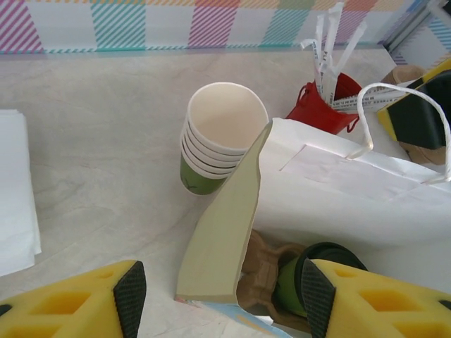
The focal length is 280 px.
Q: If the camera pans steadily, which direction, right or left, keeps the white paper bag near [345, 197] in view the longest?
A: right
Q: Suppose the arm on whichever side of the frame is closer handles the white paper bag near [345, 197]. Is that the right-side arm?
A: yes
